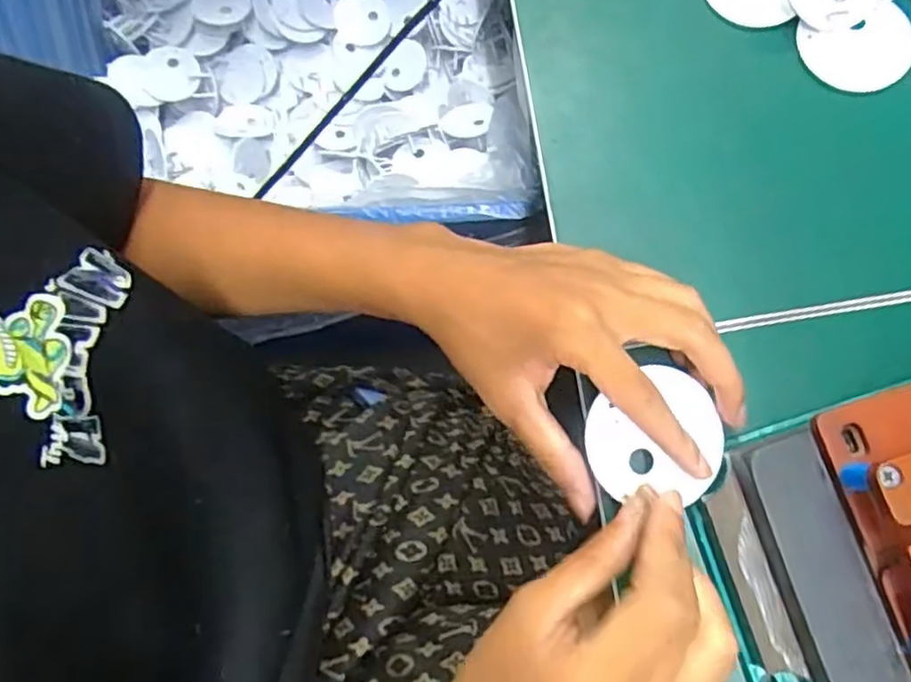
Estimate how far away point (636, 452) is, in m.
0.315
